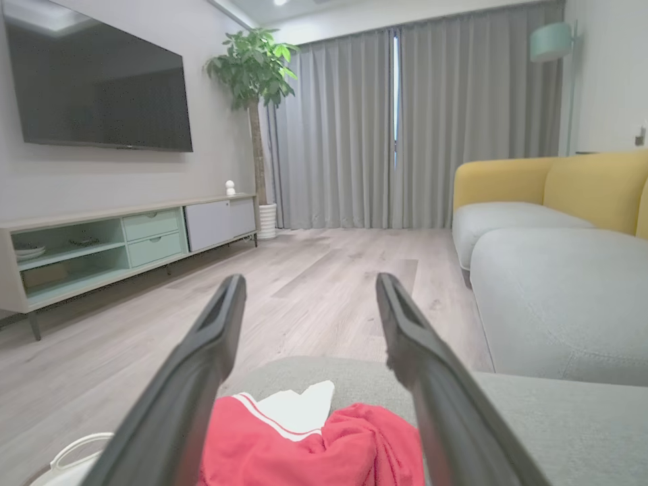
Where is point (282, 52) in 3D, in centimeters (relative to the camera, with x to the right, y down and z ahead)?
(-39.3, -180.6, 316.2)

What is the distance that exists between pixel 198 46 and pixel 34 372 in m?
2.73

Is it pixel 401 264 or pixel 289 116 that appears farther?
pixel 289 116

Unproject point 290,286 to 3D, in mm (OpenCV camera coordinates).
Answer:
(-195, 256, 1916)

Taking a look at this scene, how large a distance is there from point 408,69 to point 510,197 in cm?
175.3

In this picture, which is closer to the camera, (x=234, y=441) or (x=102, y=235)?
(x=234, y=441)

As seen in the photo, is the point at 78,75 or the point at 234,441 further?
the point at 78,75

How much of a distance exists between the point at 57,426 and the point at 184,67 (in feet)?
8.69

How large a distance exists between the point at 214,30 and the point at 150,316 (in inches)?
105.68

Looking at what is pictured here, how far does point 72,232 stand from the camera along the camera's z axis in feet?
5.79

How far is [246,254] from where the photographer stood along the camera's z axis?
9.150ft

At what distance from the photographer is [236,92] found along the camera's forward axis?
10.253 feet

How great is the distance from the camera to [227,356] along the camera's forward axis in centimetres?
7.9

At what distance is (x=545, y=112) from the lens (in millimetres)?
3153

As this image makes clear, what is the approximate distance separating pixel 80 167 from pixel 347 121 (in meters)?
2.64

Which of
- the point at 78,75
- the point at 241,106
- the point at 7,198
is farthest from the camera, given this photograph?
the point at 241,106

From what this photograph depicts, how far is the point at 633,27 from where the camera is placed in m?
1.95

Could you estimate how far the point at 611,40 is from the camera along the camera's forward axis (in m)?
2.21

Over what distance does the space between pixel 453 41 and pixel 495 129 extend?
0.93m

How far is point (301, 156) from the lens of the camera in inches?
153.96

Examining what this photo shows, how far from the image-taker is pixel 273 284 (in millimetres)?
1981

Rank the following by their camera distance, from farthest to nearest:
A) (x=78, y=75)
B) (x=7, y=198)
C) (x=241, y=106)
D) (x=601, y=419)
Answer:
(x=241, y=106) > (x=78, y=75) > (x=7, y=198) > (x=601, y=419)

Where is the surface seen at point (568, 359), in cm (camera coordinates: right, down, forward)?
(39.9, 19.1, 53.7)
